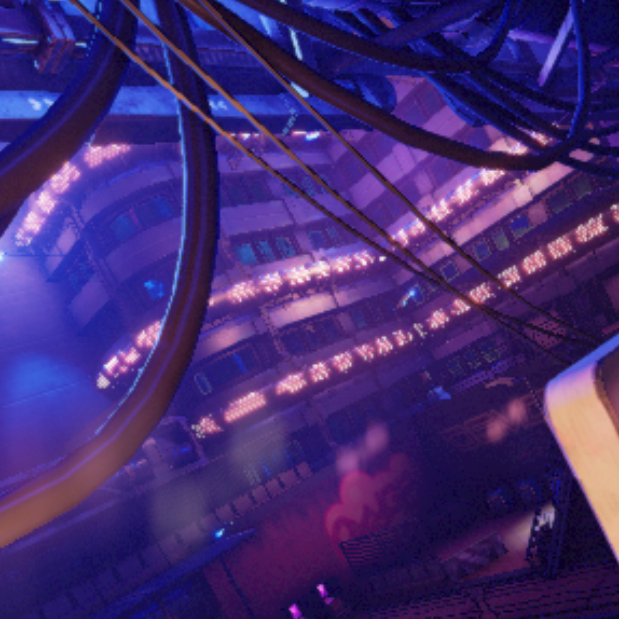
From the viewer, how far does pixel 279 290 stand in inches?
1353

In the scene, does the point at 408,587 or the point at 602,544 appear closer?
the point at 602,544

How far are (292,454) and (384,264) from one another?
1328cm

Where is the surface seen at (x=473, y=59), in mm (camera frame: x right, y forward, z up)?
(1462, 6238, 2096)

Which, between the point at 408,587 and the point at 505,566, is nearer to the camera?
the point at 505,566

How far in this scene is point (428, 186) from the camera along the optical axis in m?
37.4

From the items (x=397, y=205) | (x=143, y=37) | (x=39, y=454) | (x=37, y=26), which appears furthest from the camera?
(x=397, y=205)

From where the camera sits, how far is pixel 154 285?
33.9 metres

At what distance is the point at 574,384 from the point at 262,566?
26831 millimetres

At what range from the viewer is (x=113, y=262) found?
33.9 m

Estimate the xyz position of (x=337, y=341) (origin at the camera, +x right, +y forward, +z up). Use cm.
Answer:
(163, 3570, -183)

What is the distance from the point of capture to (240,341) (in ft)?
106

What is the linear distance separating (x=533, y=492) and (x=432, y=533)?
632 centimetres

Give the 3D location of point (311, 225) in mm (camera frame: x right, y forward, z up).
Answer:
(463, 38408, 4113)

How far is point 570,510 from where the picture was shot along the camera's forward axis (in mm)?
21414

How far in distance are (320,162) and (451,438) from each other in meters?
16.9

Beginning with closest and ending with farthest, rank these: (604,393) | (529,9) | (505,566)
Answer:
(604,393) < (529,9) < (505,566)

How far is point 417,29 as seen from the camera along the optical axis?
7309mm

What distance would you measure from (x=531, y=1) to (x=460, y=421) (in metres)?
26.5

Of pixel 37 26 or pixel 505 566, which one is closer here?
pixel 37 26

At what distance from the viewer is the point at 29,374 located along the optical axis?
117ft

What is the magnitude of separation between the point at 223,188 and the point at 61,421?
44.4 feet

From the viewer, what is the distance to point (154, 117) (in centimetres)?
671
